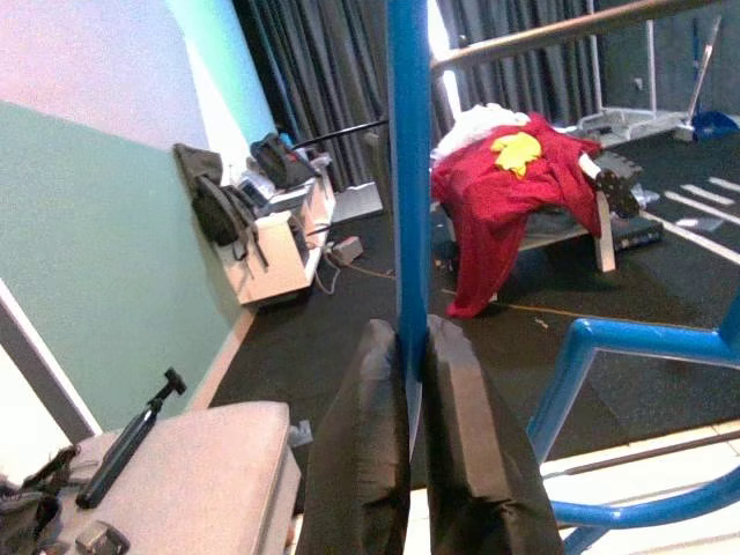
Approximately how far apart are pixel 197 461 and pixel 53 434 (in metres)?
0.430

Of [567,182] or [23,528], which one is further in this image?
[567,182]

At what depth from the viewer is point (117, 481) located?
898mm

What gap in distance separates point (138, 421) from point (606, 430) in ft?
3.495

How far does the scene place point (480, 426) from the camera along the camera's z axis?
0.213 feet

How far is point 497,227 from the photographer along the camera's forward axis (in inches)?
59.88

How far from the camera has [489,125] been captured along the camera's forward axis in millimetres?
1986

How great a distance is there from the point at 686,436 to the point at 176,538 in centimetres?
104.3

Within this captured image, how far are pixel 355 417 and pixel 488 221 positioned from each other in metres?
1.505

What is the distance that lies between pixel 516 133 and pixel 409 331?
6.295 feet

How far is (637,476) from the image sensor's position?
98.5cm

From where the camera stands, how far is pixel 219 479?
0.835 meters

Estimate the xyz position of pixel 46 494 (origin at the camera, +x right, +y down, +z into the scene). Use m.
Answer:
(-0.586, 0.392, 0.845)

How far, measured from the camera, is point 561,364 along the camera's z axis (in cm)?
18.0

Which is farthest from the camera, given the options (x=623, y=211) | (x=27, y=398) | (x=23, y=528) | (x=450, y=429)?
(x=623, y=211)

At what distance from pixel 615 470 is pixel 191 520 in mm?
855

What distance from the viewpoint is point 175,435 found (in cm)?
99.0

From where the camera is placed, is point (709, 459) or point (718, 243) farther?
point (718, 243)

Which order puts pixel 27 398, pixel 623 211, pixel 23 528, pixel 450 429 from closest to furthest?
1. pixel 450 429
2. pixel 23 528
3. pixel 27 398
4. pixel 623 211

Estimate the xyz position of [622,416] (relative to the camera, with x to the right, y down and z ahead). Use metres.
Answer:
(0.599, 0.340, 1.135)

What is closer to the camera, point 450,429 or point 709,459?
point 450,429

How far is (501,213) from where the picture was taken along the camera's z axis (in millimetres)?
1503

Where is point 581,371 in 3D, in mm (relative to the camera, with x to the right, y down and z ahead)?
(77, 36, 176)
